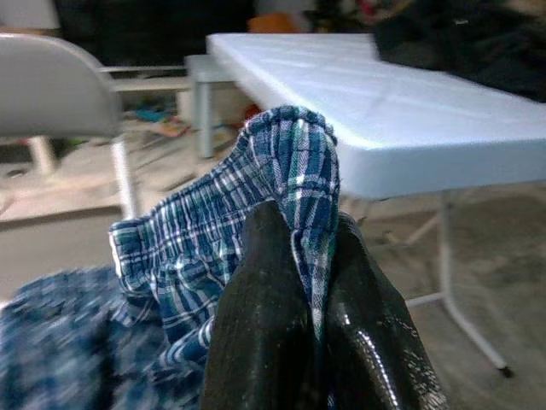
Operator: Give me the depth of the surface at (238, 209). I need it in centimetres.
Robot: 11.9 cm.
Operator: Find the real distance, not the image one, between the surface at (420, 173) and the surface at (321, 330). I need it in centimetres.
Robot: 24.6 cm.
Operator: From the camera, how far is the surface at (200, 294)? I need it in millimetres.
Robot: 121 mm.
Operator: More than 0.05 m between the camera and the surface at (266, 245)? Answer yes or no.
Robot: Yes.
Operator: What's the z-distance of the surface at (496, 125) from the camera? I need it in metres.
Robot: 0.330 m.
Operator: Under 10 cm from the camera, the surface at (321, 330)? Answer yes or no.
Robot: Yes.
